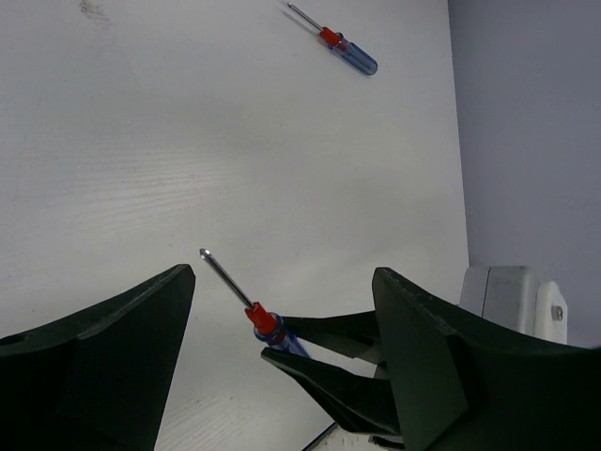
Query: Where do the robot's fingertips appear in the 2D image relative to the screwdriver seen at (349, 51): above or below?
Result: below
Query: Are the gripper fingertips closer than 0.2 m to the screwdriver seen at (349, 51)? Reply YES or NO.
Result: NO
